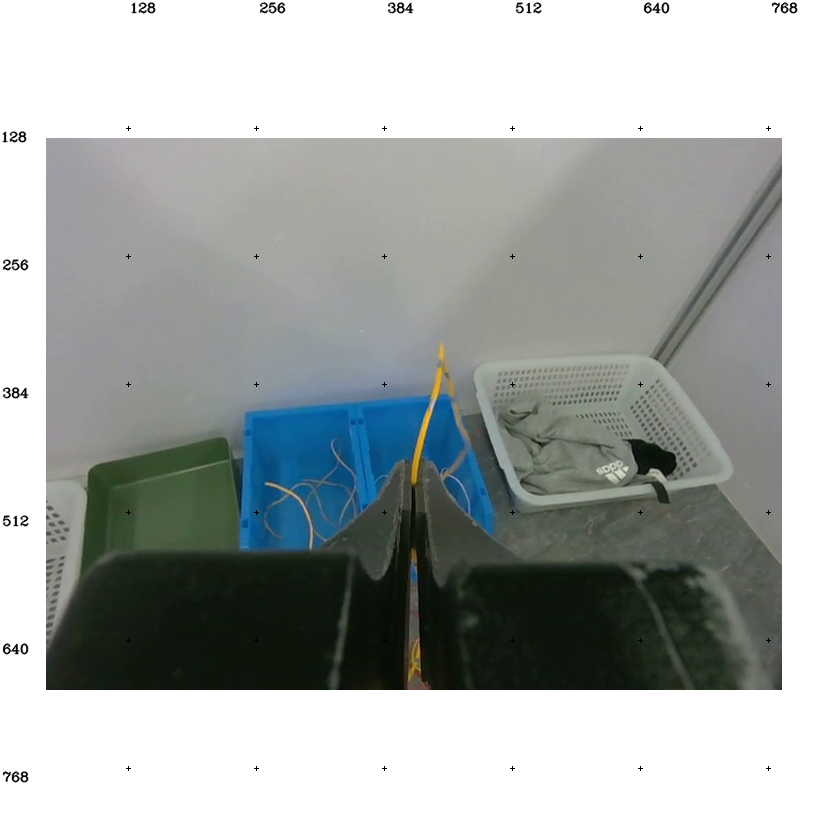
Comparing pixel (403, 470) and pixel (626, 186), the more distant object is pixel (626, 186).
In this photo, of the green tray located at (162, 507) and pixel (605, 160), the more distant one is the green tray located at (162, 507).
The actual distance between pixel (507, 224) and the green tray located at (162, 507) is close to 615 millimeters.
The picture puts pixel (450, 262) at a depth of 589 millimeters.
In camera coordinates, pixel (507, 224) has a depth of 570 millimeters.
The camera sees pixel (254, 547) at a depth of 529 millimeters.
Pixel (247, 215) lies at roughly 471 millimeters from the camera.
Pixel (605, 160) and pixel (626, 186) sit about 55 millimeters from each other.
